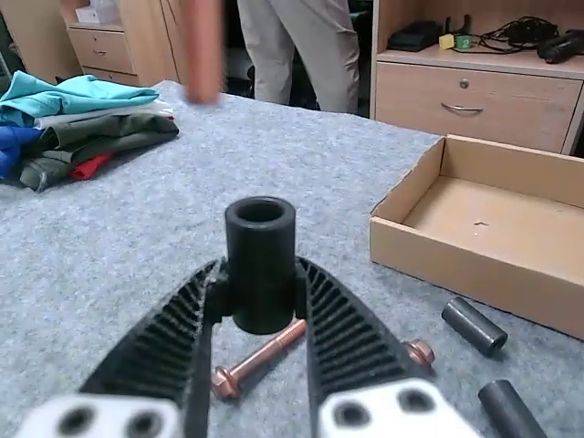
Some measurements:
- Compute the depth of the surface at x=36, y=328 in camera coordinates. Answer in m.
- 0.299 meters
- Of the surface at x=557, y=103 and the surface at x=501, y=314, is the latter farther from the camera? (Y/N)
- N
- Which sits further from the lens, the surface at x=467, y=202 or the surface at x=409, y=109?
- the surface at x=409, y=109
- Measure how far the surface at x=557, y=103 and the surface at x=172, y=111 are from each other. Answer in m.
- 1.034 meters
